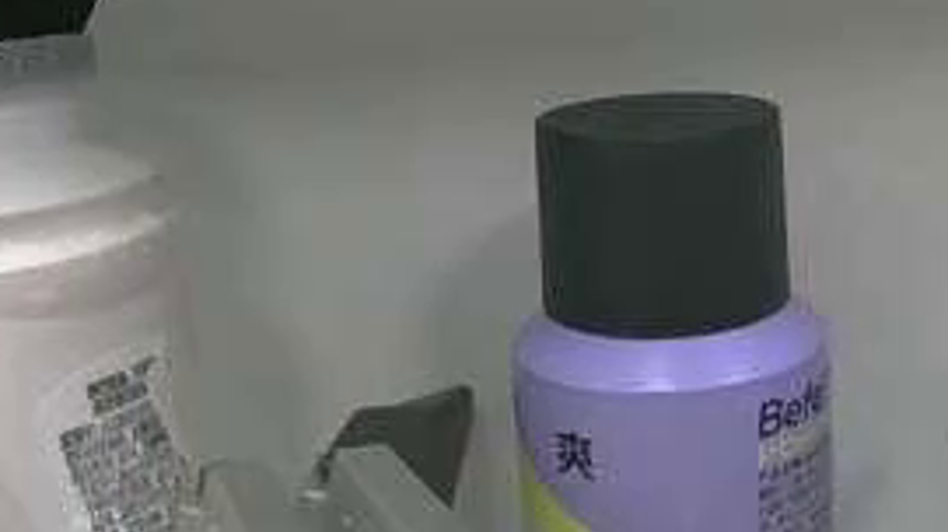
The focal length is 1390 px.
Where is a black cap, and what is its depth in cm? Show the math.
Location: (659, 187)
Edge pixels: (539, 222), (780, 208)
Size in the image = √((780 − 539)² + (222 − 208)²) = 241 px
Actual size ≈ 3.2 cm
Distance = focal length × actual size / size in the image = 1390 × 3.2 / 241 = 18.5 cm
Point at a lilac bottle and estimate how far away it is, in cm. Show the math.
Location: (673, 379)
Edge pixels: (533, 320), (820, 320)
Size in the image = 820 − 533 = 287 px
Actual size ≈ 3.9 cm
Distance = focal length × actual size / size in the image = 1390 × 3.9 / 287 = 18.9 cm
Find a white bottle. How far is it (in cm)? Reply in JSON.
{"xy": [5, 316], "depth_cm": 15.3}
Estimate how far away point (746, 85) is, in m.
0.22
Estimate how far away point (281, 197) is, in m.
0.21
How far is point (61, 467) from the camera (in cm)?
15.6
